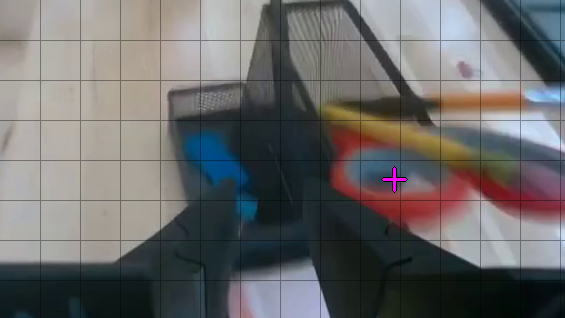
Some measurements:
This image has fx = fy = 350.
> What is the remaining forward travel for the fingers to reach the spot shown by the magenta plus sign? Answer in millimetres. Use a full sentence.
To be level with the spot shown by the magenta plus sign, the gripper must still advance 10mm.
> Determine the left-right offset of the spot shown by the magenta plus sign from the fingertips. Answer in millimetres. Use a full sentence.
To be in line with the spot shown by the magenta plus sign, the fingertips should slide 42mm right.
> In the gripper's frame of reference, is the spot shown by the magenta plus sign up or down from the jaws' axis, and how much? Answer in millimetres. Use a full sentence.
In the wrist view, the vertical jog that puts the tool tip in line with the spot shown by the magenta plus sign is 1mm up.
